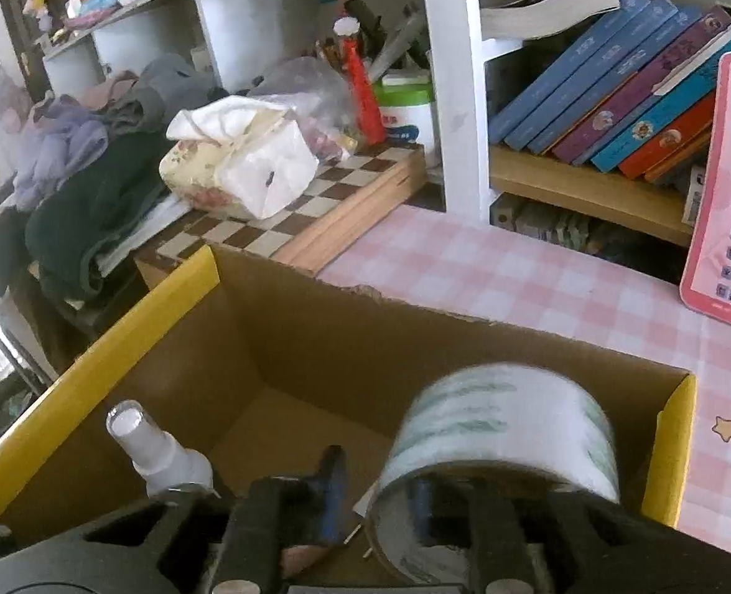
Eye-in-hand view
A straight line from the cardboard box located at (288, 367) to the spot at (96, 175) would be 38.7cm long.
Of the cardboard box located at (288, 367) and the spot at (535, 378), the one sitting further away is the cardboard box located at (288, 367).
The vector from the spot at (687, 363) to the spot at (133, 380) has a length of 35.2cm.
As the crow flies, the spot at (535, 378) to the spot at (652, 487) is 5.7cm.
